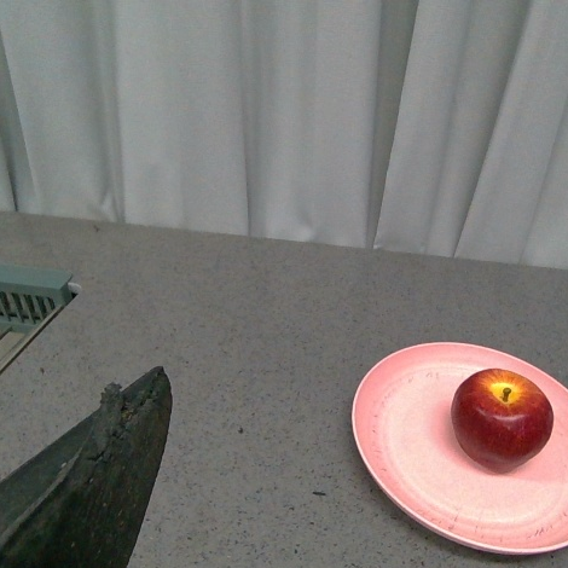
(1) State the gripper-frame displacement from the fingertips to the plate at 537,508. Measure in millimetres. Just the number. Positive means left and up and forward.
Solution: (-165, -277, +173)
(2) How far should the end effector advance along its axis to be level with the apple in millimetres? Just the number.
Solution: 205
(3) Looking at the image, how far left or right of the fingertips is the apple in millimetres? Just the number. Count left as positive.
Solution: -133
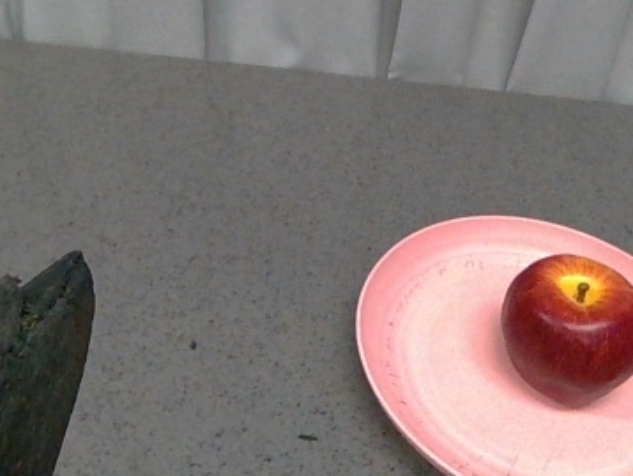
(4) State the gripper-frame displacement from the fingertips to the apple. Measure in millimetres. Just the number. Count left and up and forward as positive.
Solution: (-132, -205, +209)
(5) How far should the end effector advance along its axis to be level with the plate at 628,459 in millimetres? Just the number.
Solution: 173
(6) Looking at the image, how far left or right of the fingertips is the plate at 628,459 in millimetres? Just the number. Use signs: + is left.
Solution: -165
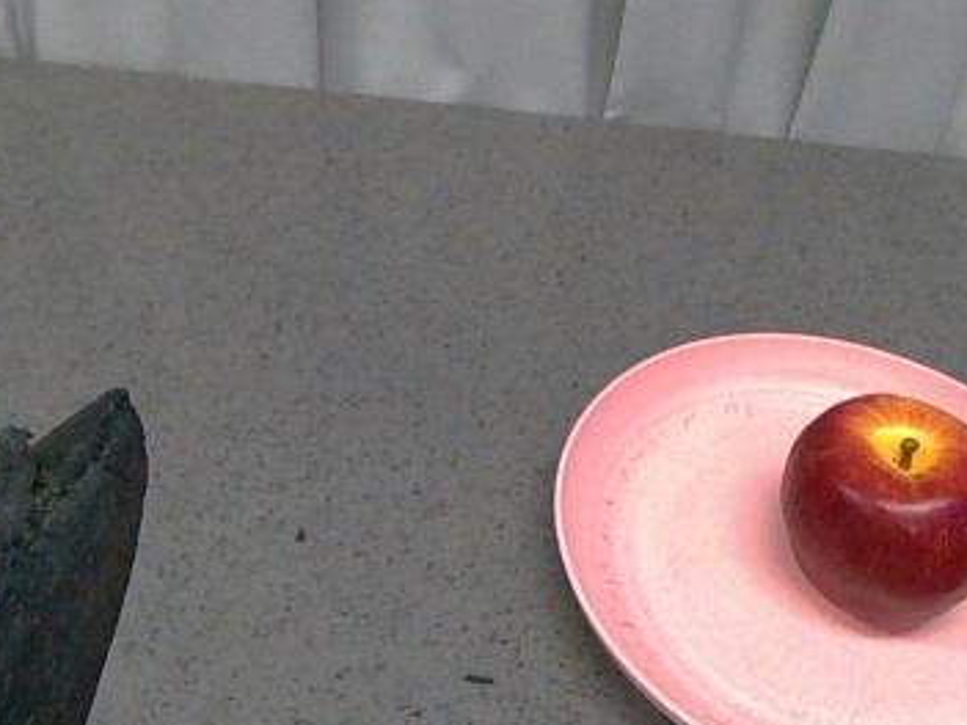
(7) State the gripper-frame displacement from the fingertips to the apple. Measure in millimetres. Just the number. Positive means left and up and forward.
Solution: (-132, -205, +209)
